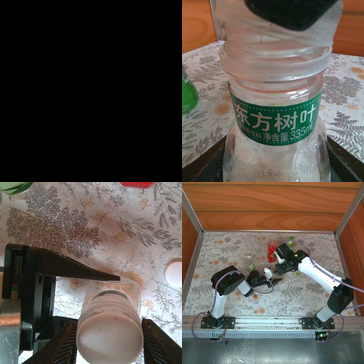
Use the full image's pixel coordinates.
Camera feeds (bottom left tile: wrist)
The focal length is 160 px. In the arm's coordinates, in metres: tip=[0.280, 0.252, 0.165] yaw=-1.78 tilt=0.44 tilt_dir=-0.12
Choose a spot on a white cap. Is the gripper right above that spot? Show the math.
White cap: at (109, 335)
Where the gripper would land: (108, 328)
Offset right in the image ≈ 0.001 m
Offset up in the image ≈ -0.001 m
Image right, in the arm's axes = (cos(yaw), sin(yaw)) = (cos(-1.78), sin(-1.78)) = (-0.208, -0.978)
Image up, in the arm's axes = (-sin(yaw), cos(yaw)) = (0.978, -0.208)
Move = offset right * image right + offset up * image up = 0.001 * (-0.208, -0.978) + (-0.001) * (0.978, -0.208) = (-0.001, -0.001) m
New position = tip + move = (0.280, 0.252) + (-0.001, -0.001) = (0.279, 0.251) m
Length of the move = sqrt((-0.001)^2 + (-0.001)^2) = 0.001 m
Lined up (within 0.02 m)? 0.001 < 0.02, so yes
